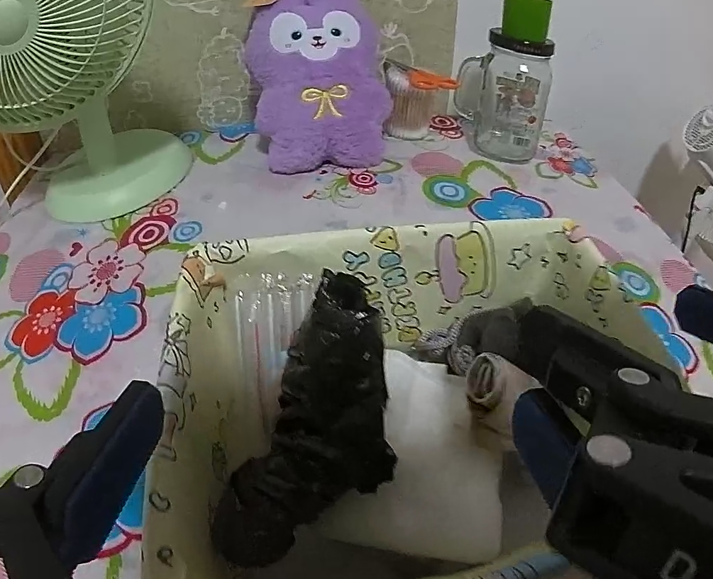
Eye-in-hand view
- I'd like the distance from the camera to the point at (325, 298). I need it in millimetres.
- 142 millimetres
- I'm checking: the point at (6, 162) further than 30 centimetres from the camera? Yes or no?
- yes
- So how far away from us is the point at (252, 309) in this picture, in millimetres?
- 189 millimetres
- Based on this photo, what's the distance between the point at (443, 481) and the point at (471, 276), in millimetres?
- 105 millimetres
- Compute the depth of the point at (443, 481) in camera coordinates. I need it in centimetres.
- 14.7 centimetres
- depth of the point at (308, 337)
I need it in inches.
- 5.5 inches
